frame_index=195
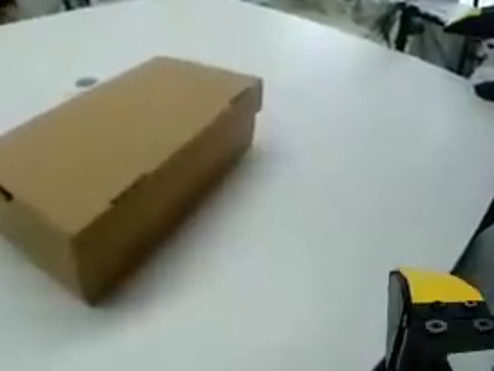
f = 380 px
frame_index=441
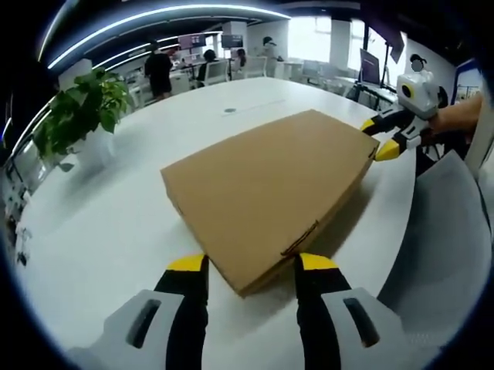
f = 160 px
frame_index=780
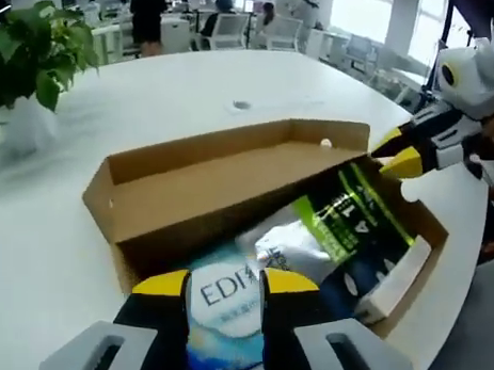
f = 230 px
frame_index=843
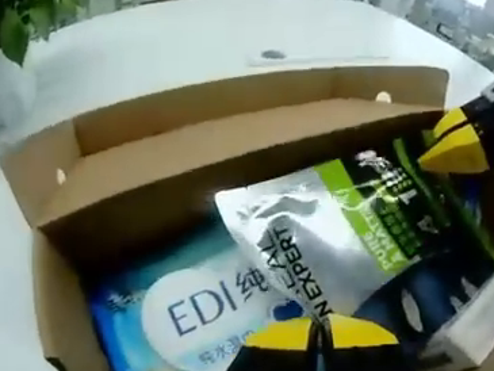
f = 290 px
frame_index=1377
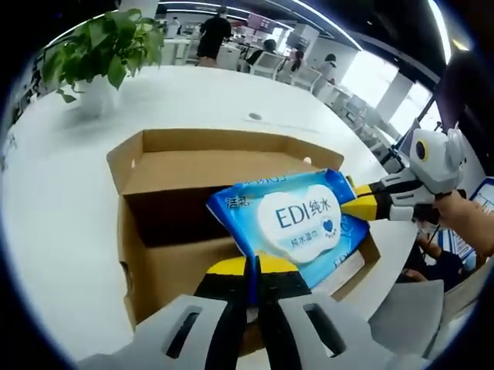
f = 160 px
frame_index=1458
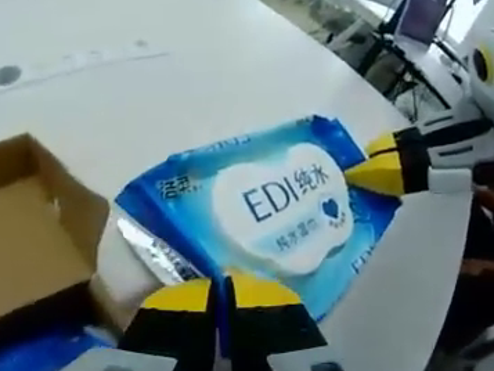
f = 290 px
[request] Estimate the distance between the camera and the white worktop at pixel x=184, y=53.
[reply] about 42.0 centimetres
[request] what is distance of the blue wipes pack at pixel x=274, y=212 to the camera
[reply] about 15.9 centimetres
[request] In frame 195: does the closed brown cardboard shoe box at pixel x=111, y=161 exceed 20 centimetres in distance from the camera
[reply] yes
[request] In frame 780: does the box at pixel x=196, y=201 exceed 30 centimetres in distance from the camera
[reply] no
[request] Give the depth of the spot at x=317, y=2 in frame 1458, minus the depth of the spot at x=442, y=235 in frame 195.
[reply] 172.6 centimetres
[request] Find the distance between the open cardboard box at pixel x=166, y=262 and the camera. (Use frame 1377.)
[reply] about 16.5 centimetres
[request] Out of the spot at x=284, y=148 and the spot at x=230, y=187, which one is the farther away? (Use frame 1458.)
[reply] the spot at x=284, y=148
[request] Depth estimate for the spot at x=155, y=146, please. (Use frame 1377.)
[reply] about 23.6 centimetres
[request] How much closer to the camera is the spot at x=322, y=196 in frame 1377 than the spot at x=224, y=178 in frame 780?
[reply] 6.7 centimetres
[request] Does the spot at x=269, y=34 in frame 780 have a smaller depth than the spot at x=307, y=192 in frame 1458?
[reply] no
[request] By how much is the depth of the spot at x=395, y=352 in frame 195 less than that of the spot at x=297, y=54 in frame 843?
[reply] 36.0 centimetres
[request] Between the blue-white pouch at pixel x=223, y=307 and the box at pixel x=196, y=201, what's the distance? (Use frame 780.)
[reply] about 9.4 centimetres
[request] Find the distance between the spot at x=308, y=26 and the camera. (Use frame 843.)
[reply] about 58.3 centimetres
